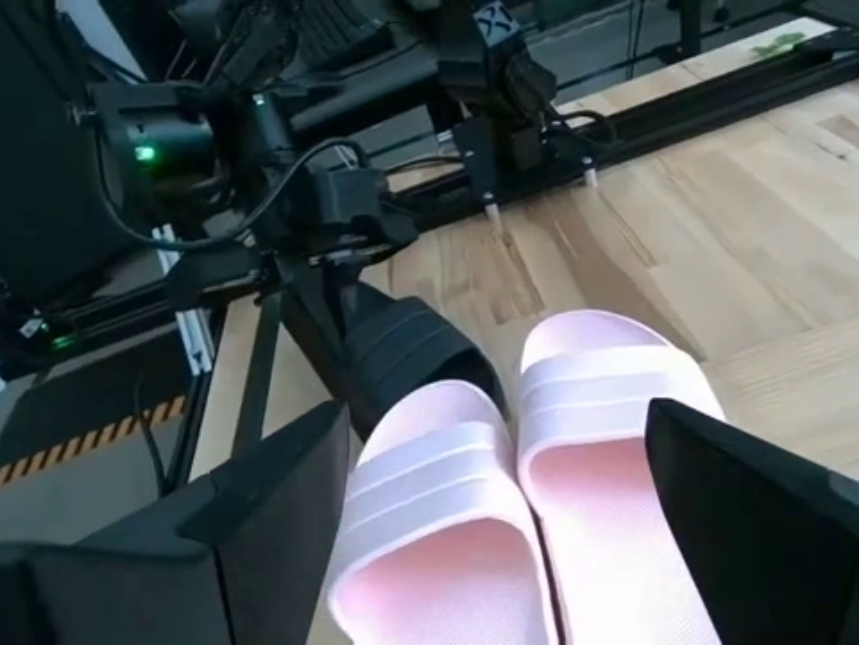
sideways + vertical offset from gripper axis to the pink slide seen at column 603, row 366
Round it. Move 0.06 m right and 0.06 m down.
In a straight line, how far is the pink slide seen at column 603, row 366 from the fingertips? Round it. Around 0.19 m, I'd say.
